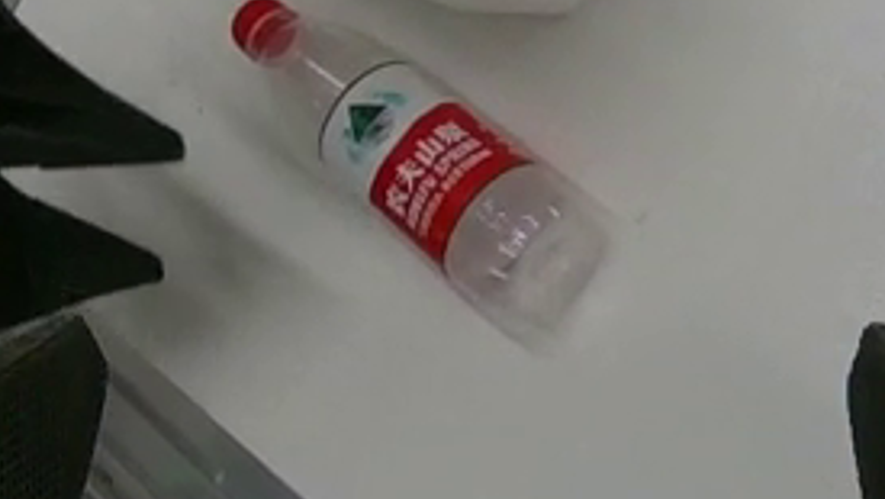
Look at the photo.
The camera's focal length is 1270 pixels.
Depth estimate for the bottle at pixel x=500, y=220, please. roughly 21.4 inches
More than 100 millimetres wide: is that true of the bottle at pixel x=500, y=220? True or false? false
